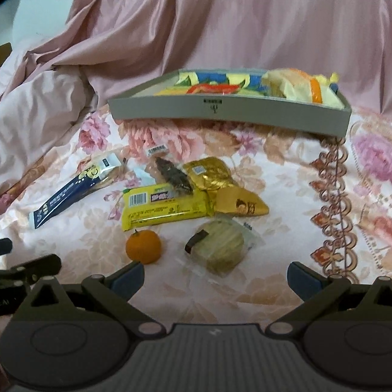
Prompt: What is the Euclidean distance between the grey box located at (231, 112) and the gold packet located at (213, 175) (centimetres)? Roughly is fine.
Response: Approximately 8 cm.

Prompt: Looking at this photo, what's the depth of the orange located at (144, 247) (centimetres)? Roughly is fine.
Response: That's 20 cm.

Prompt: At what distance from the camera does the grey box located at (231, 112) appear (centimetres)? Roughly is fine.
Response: I'd estimate 26 cm.

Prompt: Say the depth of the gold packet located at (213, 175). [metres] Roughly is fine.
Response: Looks like 0.26 m.

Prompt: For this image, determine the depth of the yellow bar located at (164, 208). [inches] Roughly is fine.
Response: It's 10 in away.

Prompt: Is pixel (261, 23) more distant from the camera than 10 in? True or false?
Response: true

